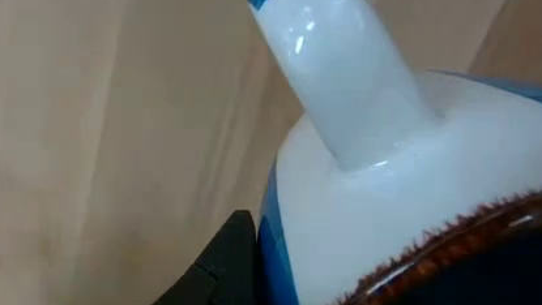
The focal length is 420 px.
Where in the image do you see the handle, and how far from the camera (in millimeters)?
(331, 51), 61 millimeters

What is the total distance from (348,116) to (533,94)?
0.03 m

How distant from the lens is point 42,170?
0.609 ft

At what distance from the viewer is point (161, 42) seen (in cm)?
16.6

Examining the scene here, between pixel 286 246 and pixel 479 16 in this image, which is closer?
pixel 286 246

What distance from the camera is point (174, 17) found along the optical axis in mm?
163

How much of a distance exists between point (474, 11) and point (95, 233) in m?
0.19

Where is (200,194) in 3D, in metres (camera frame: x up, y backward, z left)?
(-0.019, -0.191, 0.033)

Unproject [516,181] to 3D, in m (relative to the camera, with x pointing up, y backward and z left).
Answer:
(-0.004, -0.056, -0.031)

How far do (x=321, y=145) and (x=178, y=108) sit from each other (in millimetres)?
114

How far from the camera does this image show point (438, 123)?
66 mm

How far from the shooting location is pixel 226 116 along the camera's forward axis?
0.18 meters

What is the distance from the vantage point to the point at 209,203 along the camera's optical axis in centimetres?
19.3

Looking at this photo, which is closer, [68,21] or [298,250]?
[298,250]

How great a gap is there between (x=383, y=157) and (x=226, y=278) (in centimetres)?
3.1

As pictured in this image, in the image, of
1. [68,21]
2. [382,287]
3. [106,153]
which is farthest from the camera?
[106,153]

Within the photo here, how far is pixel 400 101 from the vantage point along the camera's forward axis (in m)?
0.06

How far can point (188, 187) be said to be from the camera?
0.19 m
